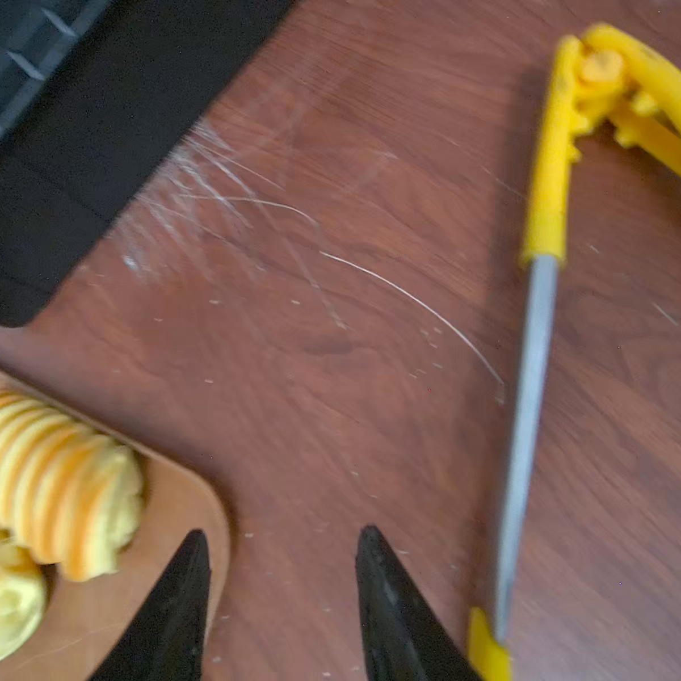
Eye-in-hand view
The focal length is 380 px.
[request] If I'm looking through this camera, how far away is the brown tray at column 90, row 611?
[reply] 0.217 m
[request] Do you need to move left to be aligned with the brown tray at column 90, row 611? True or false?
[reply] True
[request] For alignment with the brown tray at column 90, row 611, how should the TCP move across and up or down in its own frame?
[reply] 0.113 m left, then 0.141 m down
